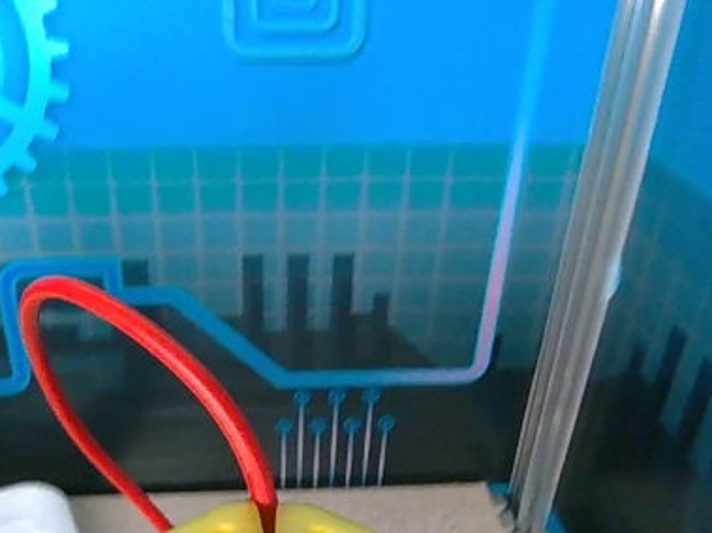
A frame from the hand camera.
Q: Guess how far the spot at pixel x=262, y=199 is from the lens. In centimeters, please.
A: Approximately 66 cm.
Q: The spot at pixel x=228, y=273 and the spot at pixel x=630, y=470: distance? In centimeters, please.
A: Estimated: 40 cm.
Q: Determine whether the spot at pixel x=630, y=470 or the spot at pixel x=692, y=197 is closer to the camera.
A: Going with the spot at pixel x=692, y=197.
